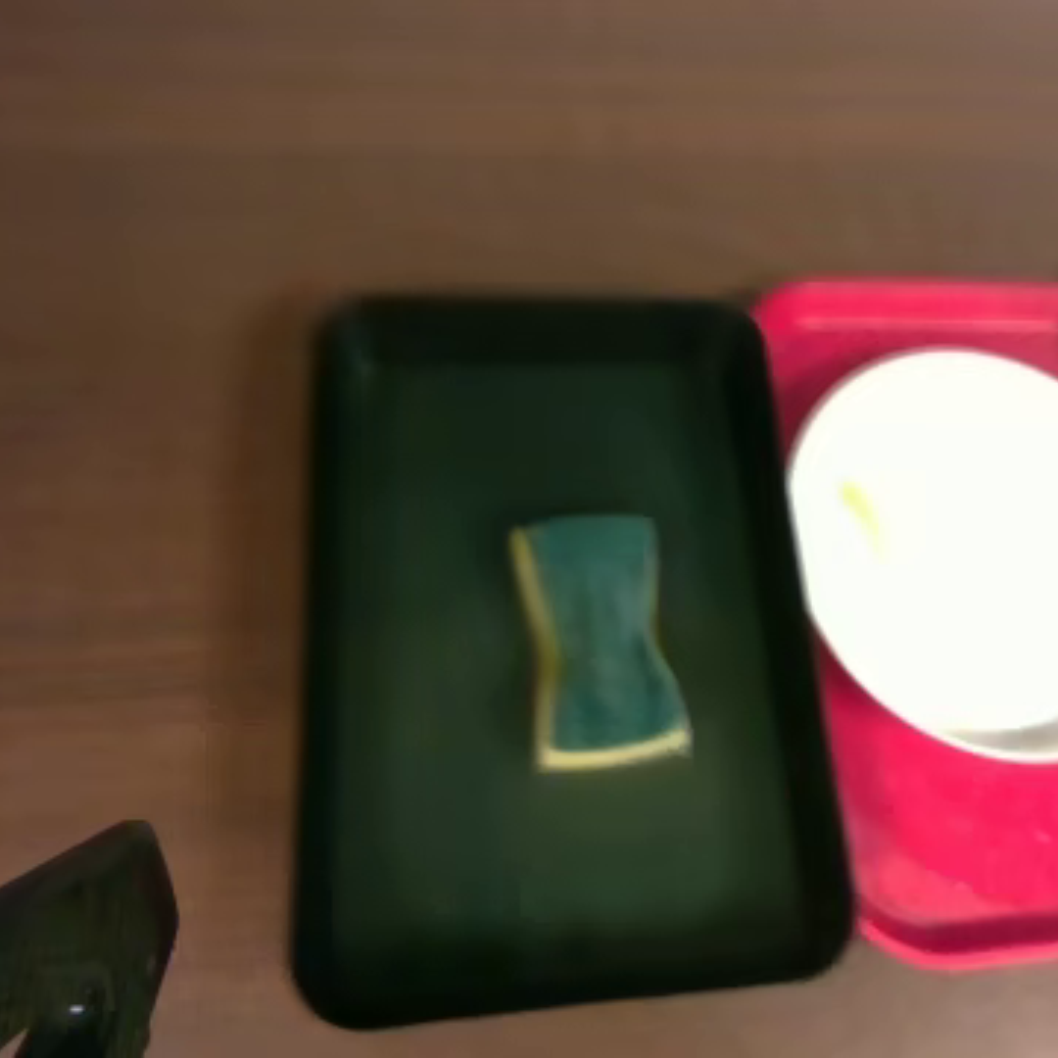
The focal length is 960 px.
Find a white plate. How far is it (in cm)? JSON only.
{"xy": [997, 559], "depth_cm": 43.0}
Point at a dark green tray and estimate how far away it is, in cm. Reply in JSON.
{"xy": [395, 442], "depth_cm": 40.4}
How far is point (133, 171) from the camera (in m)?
0.442
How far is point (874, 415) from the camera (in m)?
0.438
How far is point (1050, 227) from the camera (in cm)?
52.2
